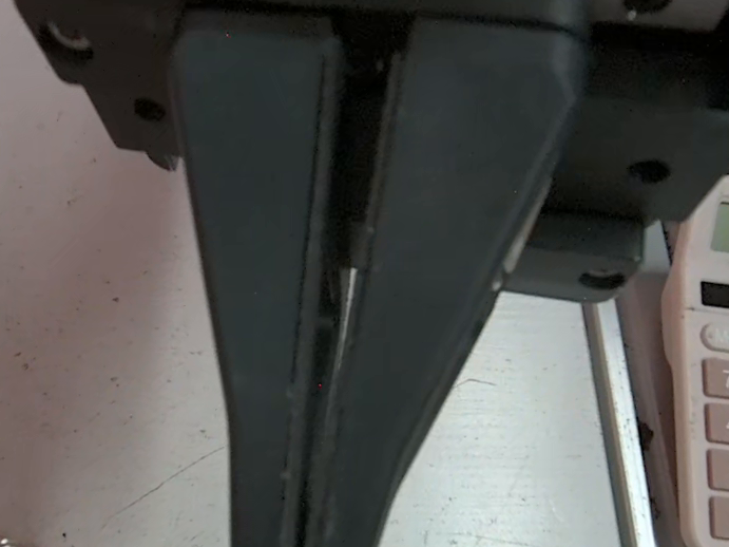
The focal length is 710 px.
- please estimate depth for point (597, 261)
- 13.3cm
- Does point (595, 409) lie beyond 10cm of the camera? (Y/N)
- Y
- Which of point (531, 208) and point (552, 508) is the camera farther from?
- point (552, 508)
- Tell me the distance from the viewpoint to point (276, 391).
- 8.5cm
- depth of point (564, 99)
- 8.8cm
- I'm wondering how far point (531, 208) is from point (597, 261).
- 4.9cm
